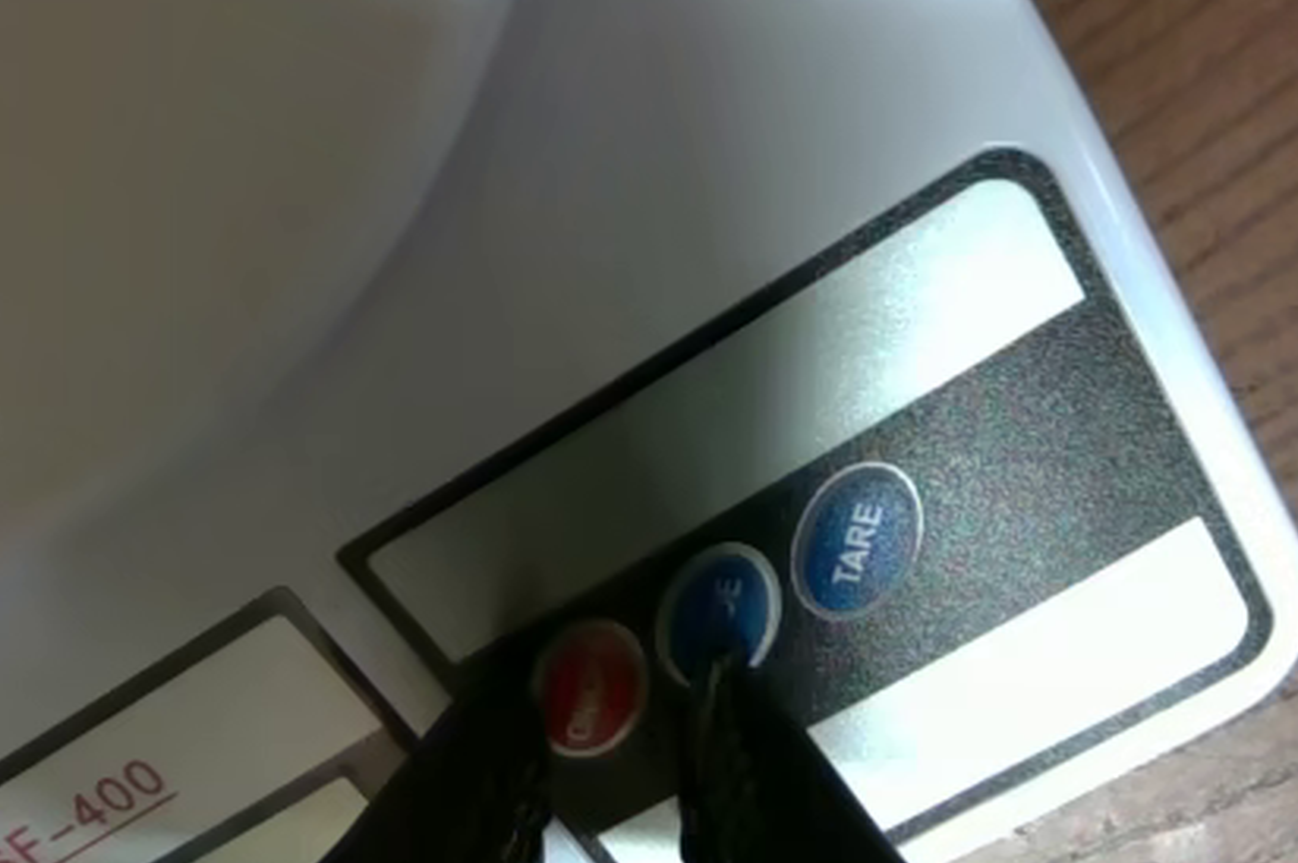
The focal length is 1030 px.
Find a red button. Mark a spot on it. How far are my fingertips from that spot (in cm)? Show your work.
Where the fingertips would meet: pixel (610, 732), depth ≈ 9.5 cm
Red button: pixel (590, 694), depth ≈ 9.5 cm
Forward = object depth - fingertip depth = 9.5 - 9.5 = 0.0 cm
Right of the fingertips ≈ -0.2 cm
Down from the fingertips ≈ -0.4 cm
Total distance = √(forward² + right² + down²) = √(0.0² + (-0.2)² + (-0.4)²) = 0.4 cm
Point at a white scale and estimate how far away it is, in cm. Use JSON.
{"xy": [962, 370], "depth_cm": 8.7}
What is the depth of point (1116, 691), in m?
0.095
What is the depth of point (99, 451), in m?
0.075
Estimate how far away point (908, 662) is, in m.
0.095
